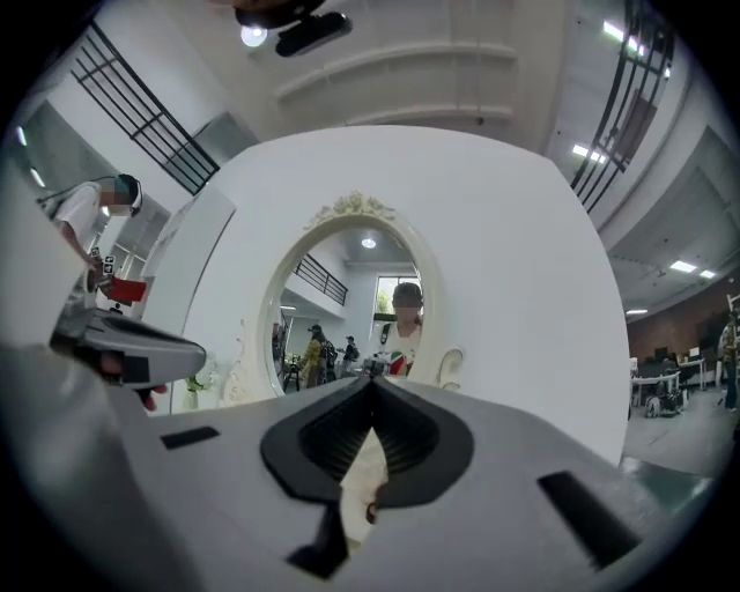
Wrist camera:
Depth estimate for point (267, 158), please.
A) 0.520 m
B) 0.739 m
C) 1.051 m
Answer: C)
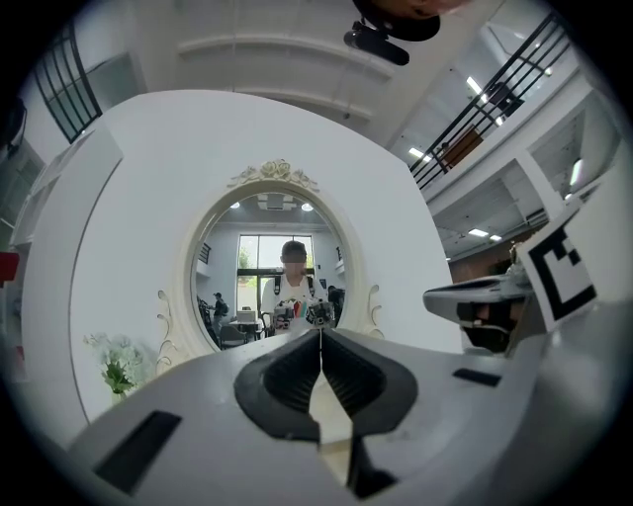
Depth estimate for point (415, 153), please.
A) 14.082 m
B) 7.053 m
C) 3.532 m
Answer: C)
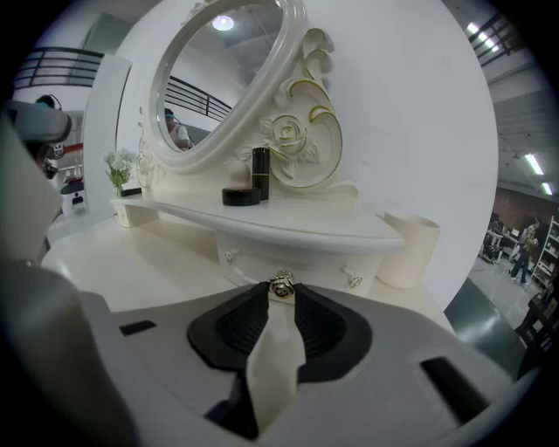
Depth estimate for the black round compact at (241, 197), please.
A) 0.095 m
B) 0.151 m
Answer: B)
